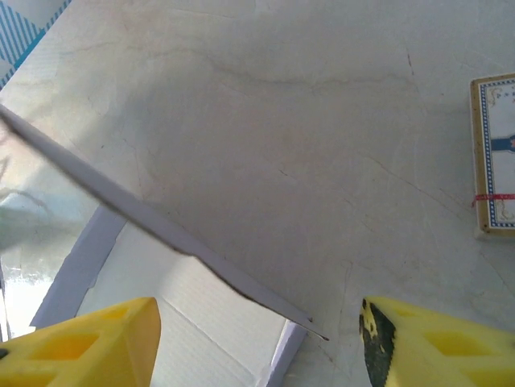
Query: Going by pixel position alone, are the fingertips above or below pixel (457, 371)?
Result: The fingertips appear above pixel (457, 371) in the picture.
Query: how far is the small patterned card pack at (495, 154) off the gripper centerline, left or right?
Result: 12.2 centimetres right.
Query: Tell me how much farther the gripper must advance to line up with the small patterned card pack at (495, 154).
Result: Looks like 8.6 centimetres.
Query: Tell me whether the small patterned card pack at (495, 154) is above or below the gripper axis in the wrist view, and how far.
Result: A correction of 2.0 centimetres up.
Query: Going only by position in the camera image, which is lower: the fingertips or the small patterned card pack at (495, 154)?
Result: In the camera image, the fingertips appear lower than the small patterned card pack at (495, 154).
